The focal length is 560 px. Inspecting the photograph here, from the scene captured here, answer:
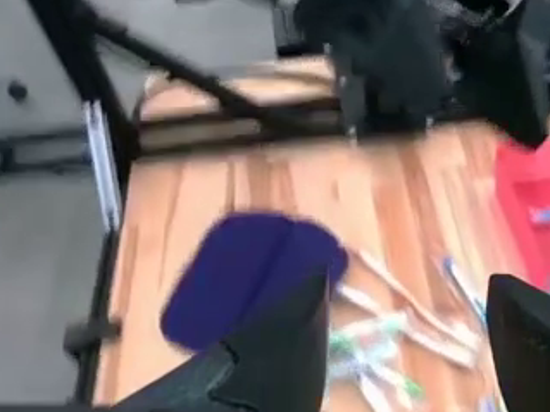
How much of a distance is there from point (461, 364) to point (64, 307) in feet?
4.584

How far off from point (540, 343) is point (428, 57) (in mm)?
122

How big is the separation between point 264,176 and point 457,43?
0.525 metres

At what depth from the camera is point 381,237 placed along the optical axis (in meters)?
0.664

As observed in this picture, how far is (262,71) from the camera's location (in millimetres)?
878

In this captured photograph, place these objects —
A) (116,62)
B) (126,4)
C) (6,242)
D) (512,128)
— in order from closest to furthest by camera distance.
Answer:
(512,128) → (116,62) → (6,242) → (126,4)

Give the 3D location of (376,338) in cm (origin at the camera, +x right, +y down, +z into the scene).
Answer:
(10.9, 14.0, 58.5)

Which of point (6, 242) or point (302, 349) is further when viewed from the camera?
point (6, 242)

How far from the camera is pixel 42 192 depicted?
2.010 meters

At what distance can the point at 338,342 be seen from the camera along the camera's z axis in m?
0.588

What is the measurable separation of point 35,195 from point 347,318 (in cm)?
164.9

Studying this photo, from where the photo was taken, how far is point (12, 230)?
6.308 ft

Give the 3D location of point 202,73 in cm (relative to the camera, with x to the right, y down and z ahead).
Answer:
(-8.5, -16.3, 70.4)

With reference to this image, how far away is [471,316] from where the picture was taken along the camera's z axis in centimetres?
58.1

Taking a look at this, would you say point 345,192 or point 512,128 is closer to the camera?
point 512,128

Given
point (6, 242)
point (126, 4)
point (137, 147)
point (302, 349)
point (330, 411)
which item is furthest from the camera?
point (126, 4)

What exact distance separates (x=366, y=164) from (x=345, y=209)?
0.080 metres

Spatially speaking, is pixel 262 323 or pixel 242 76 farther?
pixel 242 76

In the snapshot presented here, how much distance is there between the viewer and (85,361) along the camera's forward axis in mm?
630

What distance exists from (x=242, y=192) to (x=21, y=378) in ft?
3.765

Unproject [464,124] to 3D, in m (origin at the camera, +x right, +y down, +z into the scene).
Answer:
(0.268, -0.114, 0.758)

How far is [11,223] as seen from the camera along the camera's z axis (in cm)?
194.0

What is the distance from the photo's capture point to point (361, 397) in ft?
1.811
